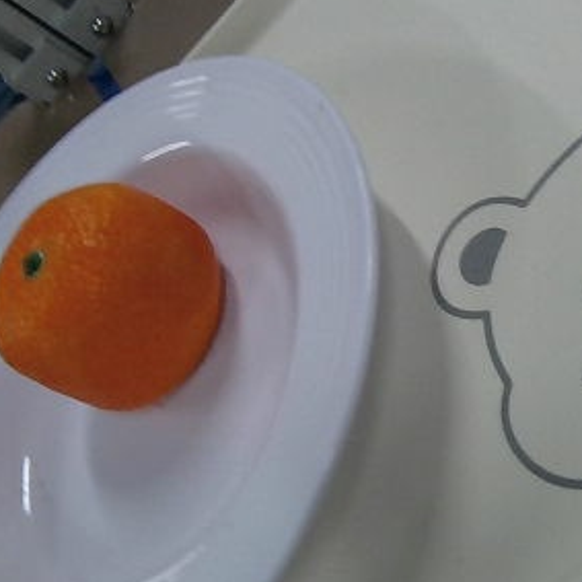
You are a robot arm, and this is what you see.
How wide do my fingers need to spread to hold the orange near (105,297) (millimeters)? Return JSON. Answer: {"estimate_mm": 66}
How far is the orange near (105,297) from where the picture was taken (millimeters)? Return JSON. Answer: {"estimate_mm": 270}
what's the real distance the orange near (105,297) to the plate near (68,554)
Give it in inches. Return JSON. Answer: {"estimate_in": 3.6}
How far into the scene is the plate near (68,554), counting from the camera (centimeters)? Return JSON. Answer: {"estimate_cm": 30.5}
